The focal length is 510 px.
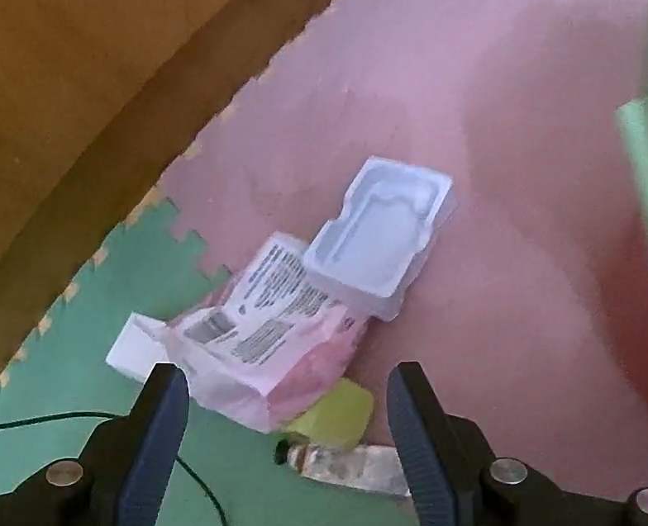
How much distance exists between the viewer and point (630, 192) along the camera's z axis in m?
0.35

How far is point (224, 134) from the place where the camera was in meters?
0.52

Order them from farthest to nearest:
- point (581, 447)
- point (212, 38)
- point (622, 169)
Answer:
1. point (212, 38)
2. point (622, 169)
3. point (581, 447)

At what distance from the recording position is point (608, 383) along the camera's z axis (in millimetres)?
318

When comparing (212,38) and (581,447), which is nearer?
(581,447)

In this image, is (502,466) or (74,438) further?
(74,438)

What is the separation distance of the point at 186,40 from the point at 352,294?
26.2 centimetres

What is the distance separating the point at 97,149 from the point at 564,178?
42.3 centimetres

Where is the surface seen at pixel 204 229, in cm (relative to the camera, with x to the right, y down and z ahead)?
(-11.7, -3.2, 49.1)

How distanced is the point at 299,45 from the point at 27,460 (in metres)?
0.57

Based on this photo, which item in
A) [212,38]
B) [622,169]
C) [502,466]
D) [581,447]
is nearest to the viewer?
[502,466]

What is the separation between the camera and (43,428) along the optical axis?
495mm

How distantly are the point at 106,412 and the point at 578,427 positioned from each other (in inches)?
16.93

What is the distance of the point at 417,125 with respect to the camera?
43.9 centimetres

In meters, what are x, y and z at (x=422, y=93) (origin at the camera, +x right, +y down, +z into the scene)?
(0.093, -0.156, 0.448)

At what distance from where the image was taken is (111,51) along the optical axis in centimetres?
36.5

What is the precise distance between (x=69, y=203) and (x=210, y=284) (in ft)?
0.56

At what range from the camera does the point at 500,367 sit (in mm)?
353

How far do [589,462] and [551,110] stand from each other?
0.936ft

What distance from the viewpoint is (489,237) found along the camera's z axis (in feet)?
1.26

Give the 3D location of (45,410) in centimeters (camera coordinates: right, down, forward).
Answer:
(-31.5, 17.3, 50.2)

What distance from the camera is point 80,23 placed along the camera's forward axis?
32.9 cm

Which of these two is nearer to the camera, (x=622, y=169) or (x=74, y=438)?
(x=622, y=169)
